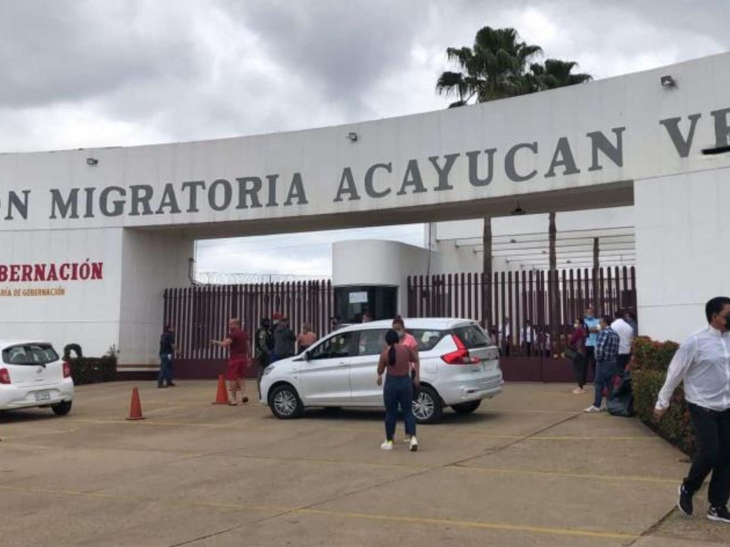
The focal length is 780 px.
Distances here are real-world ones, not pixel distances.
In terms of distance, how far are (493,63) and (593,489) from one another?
69.5 ft

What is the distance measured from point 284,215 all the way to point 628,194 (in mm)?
8625

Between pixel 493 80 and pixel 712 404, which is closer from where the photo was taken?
pixel 712 404

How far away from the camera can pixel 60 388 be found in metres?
14.3

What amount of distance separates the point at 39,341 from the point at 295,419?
16.7 feet

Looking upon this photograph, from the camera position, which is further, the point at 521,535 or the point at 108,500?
the point at 108,500

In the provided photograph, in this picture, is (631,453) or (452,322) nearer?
(631,453)

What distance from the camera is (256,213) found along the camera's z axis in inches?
817

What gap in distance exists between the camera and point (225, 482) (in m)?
8.08

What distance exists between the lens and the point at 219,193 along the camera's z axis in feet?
69.5

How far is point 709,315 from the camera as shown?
603 cm

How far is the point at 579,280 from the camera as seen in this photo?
18.2m

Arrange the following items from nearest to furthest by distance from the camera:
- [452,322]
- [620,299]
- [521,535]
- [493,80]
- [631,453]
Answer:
[521,535] → [631,453] → [452,322] → [620,299] → [493,80]

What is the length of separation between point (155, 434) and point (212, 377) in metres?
10.6

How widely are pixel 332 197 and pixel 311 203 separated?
0.62 meters

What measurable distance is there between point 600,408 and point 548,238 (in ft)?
60.0

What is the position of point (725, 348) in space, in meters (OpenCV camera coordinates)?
(2.79, 0.58, 5.96)

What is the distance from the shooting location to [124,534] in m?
6.13

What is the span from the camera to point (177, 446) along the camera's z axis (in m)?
10.7

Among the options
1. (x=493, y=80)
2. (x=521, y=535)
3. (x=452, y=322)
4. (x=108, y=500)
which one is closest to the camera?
(x=521, y=535)

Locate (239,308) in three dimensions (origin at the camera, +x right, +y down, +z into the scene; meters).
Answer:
(-3.62, 1.01, 22.51)

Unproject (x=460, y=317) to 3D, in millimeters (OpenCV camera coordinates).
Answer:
(2439, 1117, 19780)

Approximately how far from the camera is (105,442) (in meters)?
11.2
